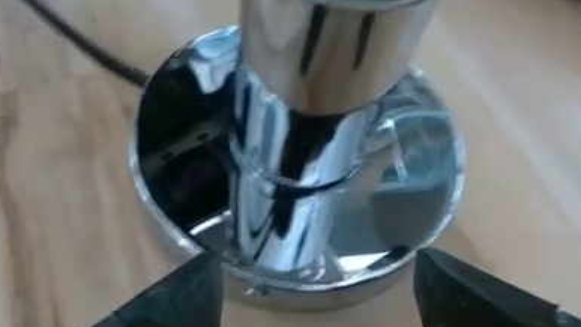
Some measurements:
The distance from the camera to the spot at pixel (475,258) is 5.7 in.
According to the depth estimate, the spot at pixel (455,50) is 7.9 in from the camera.
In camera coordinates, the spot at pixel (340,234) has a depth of 4.9 in.
